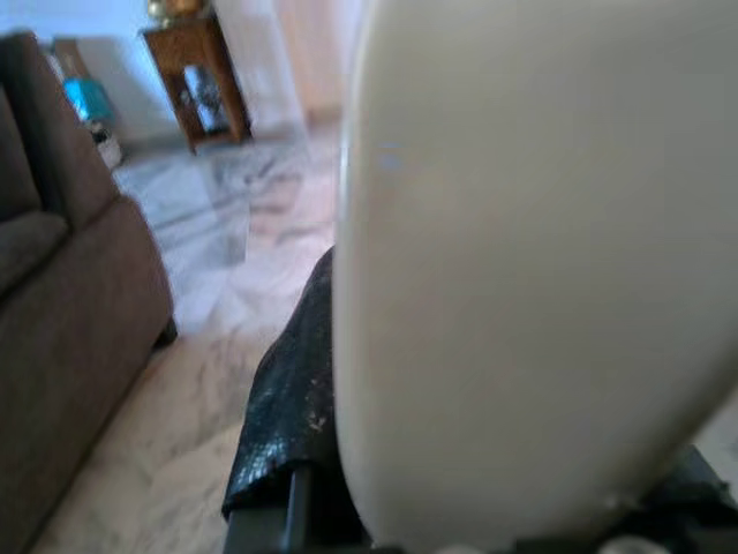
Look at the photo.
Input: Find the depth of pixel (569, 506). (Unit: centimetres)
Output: Depth: 6.4 centimetres.
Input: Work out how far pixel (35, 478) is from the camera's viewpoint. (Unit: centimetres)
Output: The depth is 87.9 centimetres.
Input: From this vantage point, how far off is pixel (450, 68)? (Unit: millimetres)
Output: About 68 millimetres from the camera.
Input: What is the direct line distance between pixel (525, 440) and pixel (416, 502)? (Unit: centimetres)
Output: About 1.7 centimetres apart.
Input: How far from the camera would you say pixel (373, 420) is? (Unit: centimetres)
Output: Pixel (373, 420) sits about 6.8 centimetres away.
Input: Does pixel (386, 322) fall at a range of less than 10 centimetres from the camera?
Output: Yes
